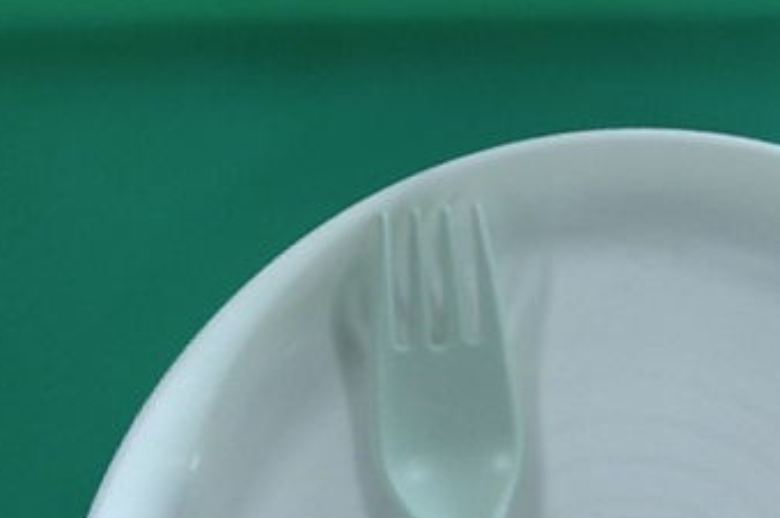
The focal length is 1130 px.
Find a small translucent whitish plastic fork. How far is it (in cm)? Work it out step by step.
Position in the image: (450, 429)
Opposite edges: (385, 491), (514, 487)
Apparent span = sqrt((514 - 385)^2 + (491 - 487)^2) = 129 px
Physical span: about 2.0 cm
Depth = focal length * physical span / apparent span = 1130 * 2.0 / 129 = 17.5 cm
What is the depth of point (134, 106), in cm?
18.4
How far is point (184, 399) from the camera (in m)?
0.166
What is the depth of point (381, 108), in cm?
18.7
